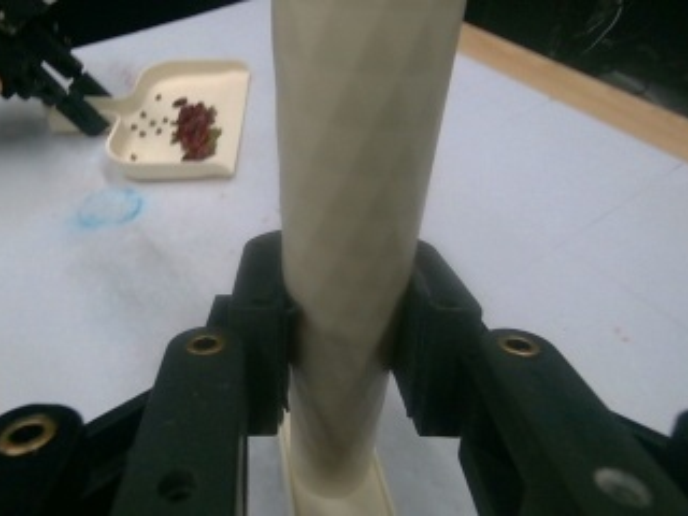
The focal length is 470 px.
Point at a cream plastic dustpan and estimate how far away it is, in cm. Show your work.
Location: (192, 80)
Endpoints: (115, 120), (241, 120)
Apparent span = 241 - 115 = 126 px
Actual span ~ 11.5 cm
Depth = focal length * actual span / apparent span = 470 * 11.5 / 126 = 42.9 cm
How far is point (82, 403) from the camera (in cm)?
24.9
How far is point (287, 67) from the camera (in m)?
0.06
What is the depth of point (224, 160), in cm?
38.1
